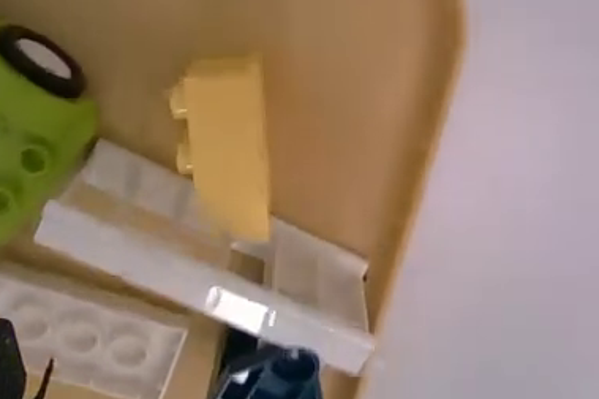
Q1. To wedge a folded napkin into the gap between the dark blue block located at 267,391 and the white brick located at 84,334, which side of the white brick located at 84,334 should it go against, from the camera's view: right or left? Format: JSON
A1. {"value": "right"}

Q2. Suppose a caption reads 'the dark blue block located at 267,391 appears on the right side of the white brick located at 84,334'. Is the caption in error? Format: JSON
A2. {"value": "no"}

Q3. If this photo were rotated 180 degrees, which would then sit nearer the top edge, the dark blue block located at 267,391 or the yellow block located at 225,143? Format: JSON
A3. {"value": "the dark blue block"}

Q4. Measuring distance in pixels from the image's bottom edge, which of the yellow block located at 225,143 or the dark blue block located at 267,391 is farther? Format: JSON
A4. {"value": "the yellow block"}

